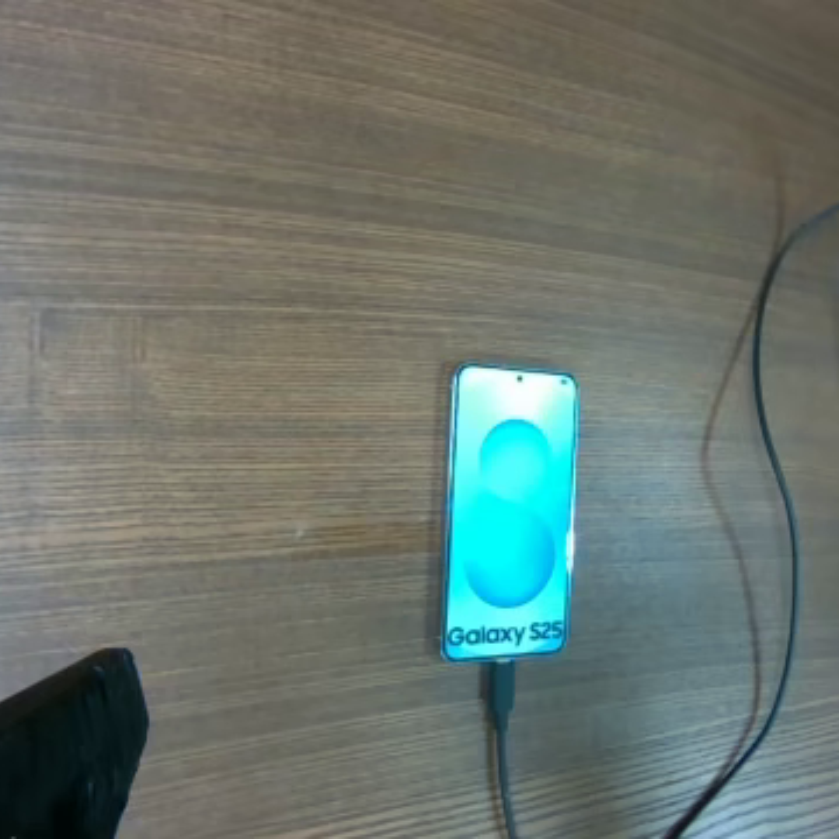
| end effector approach offset of the phone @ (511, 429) | 271 millimeters |
